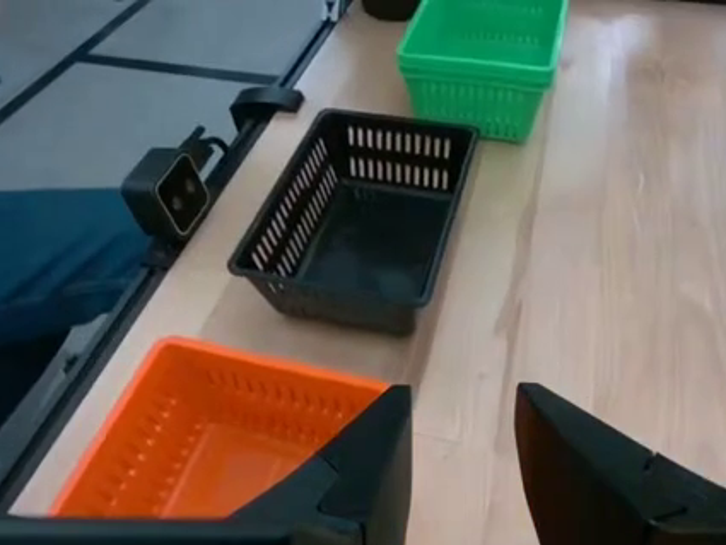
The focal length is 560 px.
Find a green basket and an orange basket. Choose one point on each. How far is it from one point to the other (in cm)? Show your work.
Green basket: at (480, 45), depth ≈ 50.1 cm
Orange basket: at (226, 416), depth ≈ 27.7 cm
Gap across the image ≈ 33.4 cm
Depth gap = 50.1 - 27.7 = 22.4 cm
Straight-line distance = √(gap across the image² + depth gap²) = √(33.4² + 22.4²) = 40.2 cm
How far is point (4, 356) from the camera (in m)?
0.72
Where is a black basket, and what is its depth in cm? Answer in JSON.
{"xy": [340, 250], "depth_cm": 37.2}
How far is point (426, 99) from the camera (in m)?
0.42
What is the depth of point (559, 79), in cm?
49.4
